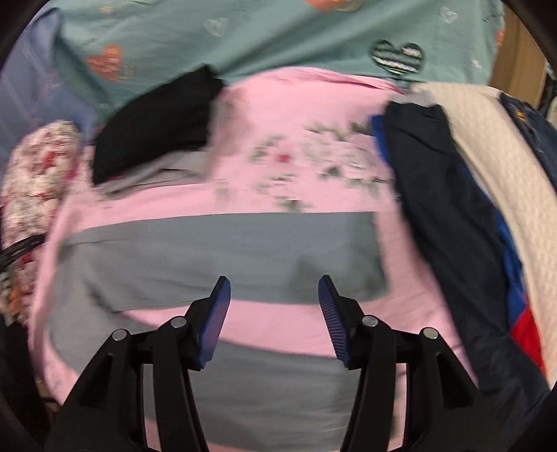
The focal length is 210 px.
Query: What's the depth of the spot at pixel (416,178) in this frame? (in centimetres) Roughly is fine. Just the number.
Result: 24
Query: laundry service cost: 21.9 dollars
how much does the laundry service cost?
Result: the laundry service costs 21.9 dollars.
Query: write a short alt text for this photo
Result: a robot gripper reaches over a pile of assorted clothes and fabrics.
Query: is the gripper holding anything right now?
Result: no, it looks open and empty
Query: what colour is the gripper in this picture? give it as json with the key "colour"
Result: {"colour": "black"}
